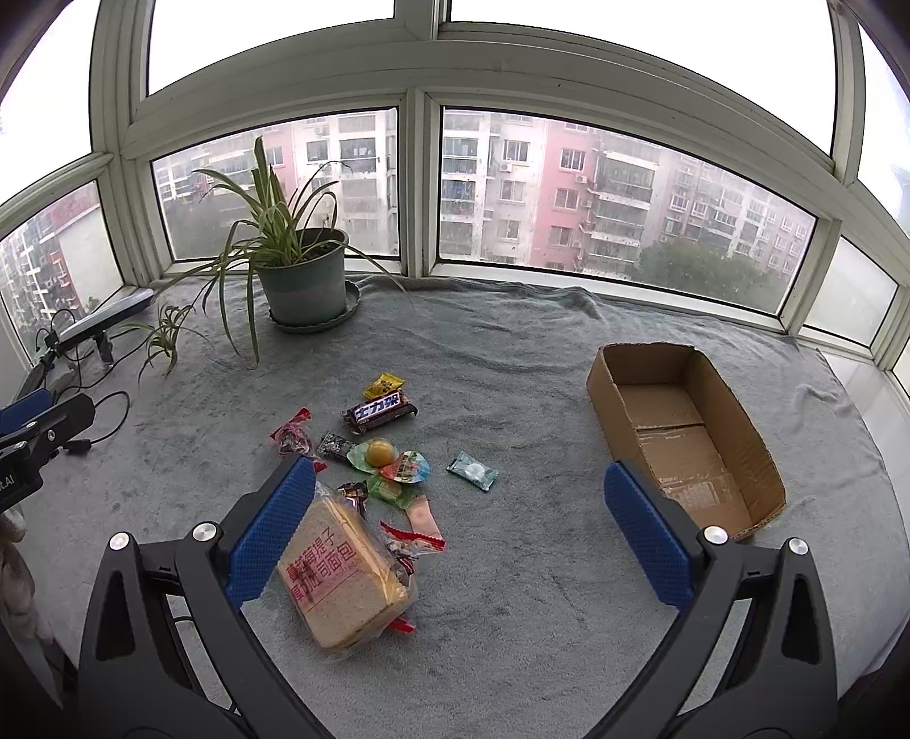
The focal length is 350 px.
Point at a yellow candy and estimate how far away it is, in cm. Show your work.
Location: (383, 385)
Endpoints: (363, 390), (402, 378)
Apparent size = sqrt((402 - 363)^2 + (390 - 378)^2) = 41 px
Real size ≈ 5.1 cm
Depth = focal length * real size / apparent size = 350 * 5.1 / 41 = 43.5 cm
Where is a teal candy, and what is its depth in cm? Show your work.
Location: (472, 470)
Endpoints: (452, 460), (494, 482)
Apparent size = sqrt((494 - 452)^2 + (482 - 460)^2) = 47 px
Real size ≈ 4.7 cm
Depth = focal length * real size / apparent size = 350 * 4.7 / 47 = 35.0 cm
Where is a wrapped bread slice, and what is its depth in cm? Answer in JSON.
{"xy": [344, 574], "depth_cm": 19.3}
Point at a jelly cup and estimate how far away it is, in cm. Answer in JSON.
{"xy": [380, 453], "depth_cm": 32.7}
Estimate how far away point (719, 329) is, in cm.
56.0
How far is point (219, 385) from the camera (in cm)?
39.7
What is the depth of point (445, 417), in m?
0.383
